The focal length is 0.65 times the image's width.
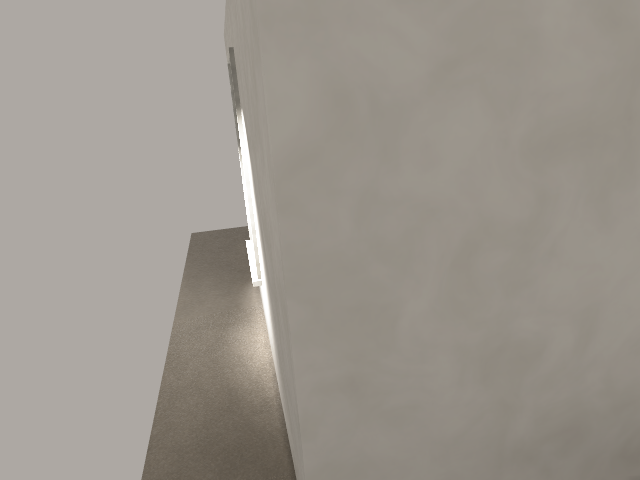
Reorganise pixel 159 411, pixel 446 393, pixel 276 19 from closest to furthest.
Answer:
pixel 276 19, pixel 446 393, pixel 159 411

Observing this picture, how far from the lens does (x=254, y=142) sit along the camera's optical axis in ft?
6.82

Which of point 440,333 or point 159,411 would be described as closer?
point 440,333

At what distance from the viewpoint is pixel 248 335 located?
3.87 metres

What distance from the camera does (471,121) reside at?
55.02 inches

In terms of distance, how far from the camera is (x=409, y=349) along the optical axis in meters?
1.66

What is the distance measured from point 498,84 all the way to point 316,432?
4.742 feet

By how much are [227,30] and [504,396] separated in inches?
139.37

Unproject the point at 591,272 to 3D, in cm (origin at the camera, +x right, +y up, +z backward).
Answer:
(111.2, -13.3, -172.8)

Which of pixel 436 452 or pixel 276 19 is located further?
pixel 436 452

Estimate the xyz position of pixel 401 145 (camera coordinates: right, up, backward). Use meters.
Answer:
(0.265, 0.307, -1.372)

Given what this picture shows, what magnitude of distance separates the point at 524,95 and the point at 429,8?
44.1 centimetres

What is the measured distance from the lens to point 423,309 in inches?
63.23

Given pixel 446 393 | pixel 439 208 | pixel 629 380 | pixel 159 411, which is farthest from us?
pixel 159 411

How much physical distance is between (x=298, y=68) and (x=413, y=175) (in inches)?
19.96

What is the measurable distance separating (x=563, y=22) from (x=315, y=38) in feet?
2.68

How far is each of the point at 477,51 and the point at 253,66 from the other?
2.522ft

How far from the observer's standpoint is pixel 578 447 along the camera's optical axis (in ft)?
6.84

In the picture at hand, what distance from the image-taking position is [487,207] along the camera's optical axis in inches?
59.82

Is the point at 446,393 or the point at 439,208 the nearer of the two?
the point at 439,208

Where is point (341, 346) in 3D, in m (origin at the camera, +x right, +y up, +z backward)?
(0.081, -0.399, -1.580)

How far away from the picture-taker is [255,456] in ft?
8.51

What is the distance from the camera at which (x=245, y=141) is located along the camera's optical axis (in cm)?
311.5
